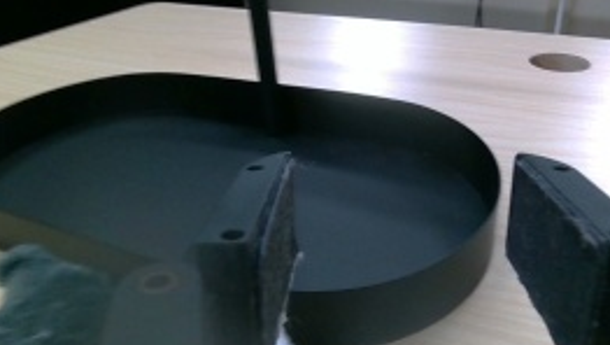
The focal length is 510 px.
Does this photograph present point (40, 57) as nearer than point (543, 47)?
No

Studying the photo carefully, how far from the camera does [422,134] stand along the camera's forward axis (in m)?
0.278

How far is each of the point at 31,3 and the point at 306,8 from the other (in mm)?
872

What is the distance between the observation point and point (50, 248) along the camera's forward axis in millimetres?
222

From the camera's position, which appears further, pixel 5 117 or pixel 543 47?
pixel 543 47

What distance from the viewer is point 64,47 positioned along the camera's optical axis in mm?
546

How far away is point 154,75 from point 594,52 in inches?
14.50

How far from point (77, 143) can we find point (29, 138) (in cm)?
2.9

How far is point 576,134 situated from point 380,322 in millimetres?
205

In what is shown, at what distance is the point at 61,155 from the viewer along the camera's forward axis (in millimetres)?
330

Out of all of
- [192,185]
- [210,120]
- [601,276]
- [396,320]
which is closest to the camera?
[601,276]

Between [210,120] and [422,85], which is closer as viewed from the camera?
[210,120]

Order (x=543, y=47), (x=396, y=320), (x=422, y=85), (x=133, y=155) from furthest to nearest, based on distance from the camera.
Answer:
(x=543, y=47) → (x=422, y=85) → (x=133, y=155) → (x=396, y=320)

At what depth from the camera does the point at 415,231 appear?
22.7 cm

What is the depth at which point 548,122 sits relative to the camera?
0.317 meters

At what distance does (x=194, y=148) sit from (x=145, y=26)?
1.115 ft

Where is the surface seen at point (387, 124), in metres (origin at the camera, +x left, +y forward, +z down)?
(-0.048, 0.290, -0.028)

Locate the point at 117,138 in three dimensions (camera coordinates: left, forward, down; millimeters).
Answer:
(122, 346, -22)

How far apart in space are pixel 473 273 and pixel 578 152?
142 millimetres

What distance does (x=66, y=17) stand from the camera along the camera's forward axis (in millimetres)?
1177

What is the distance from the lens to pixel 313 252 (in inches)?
8.79

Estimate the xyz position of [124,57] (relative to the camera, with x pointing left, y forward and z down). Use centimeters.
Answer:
(17.3, 50.8, -11.2)

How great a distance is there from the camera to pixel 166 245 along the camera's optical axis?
23.9 cm
